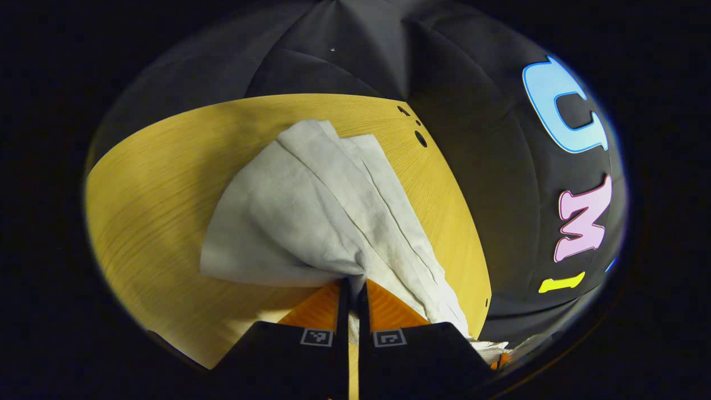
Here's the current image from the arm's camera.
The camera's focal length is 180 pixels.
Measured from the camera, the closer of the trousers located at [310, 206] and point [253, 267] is point [253, 267].
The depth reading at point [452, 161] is 53.5cm.
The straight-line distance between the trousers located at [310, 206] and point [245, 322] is 11.2cm.
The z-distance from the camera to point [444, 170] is 48.0cm.
